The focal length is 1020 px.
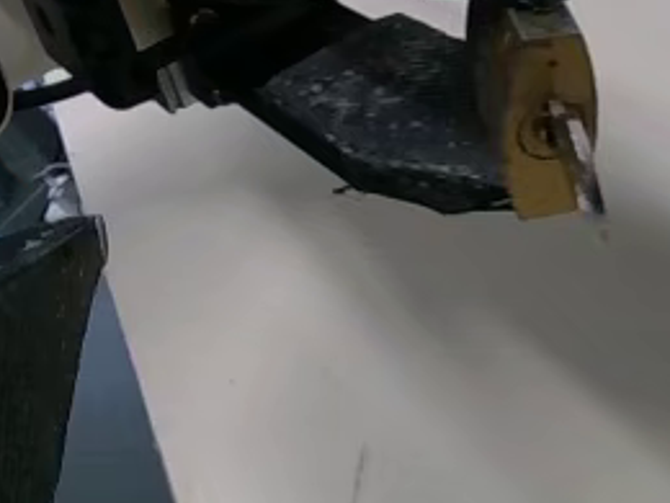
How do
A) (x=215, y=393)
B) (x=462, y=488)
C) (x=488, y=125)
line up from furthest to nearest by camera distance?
(x=215, y=393), (x=462, y=488), (x=488, y=125)

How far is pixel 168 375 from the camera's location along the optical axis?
0.877 feet

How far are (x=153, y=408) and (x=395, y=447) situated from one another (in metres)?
0.08

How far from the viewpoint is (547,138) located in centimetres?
11.2

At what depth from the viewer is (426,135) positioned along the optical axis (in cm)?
13.3

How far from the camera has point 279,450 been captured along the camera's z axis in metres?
0.23

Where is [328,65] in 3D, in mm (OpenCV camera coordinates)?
(-1, -28, 151)

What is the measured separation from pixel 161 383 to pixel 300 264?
0.154 feet

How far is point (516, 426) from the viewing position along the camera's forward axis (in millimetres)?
203

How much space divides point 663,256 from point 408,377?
0.06m

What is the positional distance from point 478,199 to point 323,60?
0.04m

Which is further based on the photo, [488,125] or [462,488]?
[462,488]

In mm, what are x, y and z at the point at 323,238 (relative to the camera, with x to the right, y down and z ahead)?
(-3, -4, 266)

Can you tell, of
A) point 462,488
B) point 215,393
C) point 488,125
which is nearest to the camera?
point 488,125

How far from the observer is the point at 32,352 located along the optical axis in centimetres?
8.2

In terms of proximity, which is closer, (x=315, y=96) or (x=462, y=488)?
(x=315, y=96)

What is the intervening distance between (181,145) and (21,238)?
0.24 m

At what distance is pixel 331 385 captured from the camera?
0.23 m

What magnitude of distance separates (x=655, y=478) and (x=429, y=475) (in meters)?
0.05

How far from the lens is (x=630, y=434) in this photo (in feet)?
0.62

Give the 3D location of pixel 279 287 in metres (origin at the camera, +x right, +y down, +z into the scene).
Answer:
(-0.014, 0.009, 0.264)

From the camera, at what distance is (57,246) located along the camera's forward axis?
0.284ft
